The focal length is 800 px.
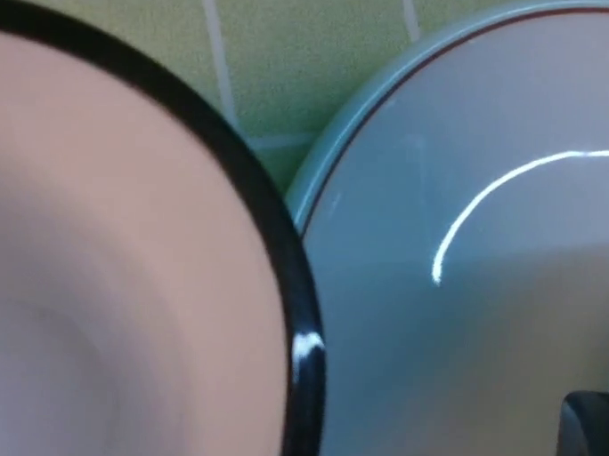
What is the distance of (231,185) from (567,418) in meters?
0.062

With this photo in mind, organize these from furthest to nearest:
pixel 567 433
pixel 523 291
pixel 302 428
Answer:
pixel 523 291, pixel 567 433, pixel 302 428

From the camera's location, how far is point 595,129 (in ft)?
0.556

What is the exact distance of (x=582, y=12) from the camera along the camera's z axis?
0.165 meters

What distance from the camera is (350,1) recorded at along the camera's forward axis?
177 millimetres

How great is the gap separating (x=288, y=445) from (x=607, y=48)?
0.129 metres

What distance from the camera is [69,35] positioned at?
7.8 cm

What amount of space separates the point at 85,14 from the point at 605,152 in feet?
0.362

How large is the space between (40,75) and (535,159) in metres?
0.113

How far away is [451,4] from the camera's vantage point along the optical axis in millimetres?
184

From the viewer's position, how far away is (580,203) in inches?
6.60

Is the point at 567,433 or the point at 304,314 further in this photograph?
the point at 567,433

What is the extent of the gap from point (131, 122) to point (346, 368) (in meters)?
0.078

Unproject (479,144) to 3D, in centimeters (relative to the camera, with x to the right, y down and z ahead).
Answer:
(3.5, -1.7, 16.0)

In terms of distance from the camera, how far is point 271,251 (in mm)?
77

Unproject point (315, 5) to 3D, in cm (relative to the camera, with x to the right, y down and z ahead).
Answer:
(0.2, -4.8, 17.4)

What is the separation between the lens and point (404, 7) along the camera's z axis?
18.1cm

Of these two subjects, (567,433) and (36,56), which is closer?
(36,56)

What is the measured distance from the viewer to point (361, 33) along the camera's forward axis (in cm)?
17.5

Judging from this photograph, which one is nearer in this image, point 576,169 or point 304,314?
point 304,314

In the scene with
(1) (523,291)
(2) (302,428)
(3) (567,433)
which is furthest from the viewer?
(1) (523,291)

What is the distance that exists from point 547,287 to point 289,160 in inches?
2.31

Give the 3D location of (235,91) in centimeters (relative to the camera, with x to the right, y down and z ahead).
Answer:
(-1.4, -2.7, 16.3)
